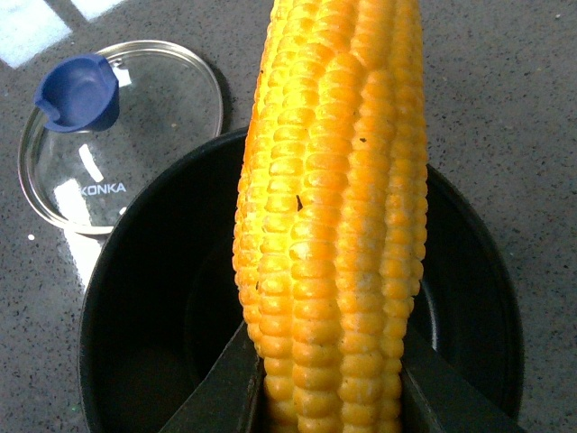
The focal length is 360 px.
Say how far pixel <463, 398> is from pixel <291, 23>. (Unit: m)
0.086 m

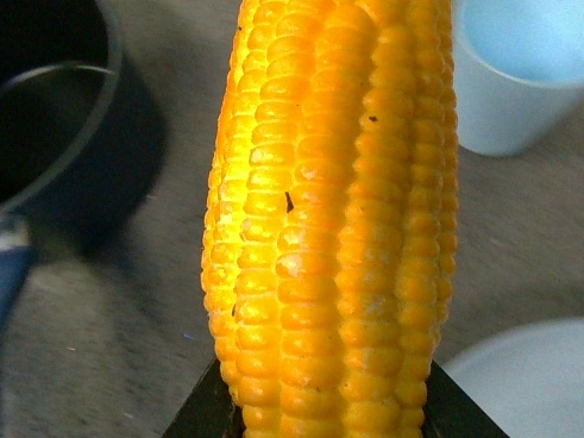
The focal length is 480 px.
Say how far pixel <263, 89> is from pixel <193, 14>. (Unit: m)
0.314 m

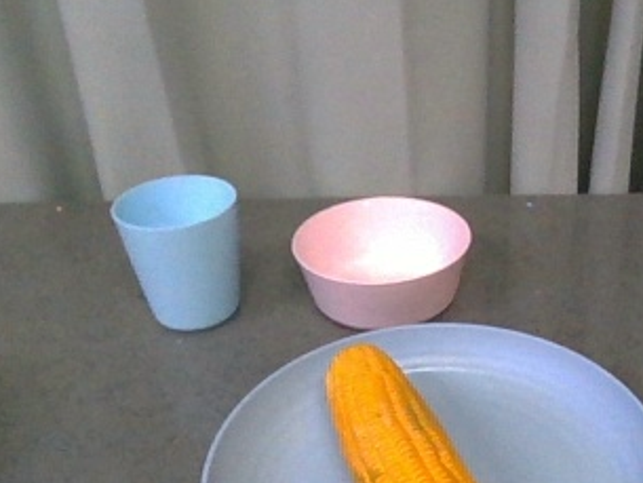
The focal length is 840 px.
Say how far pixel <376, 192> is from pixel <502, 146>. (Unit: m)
0.115 m

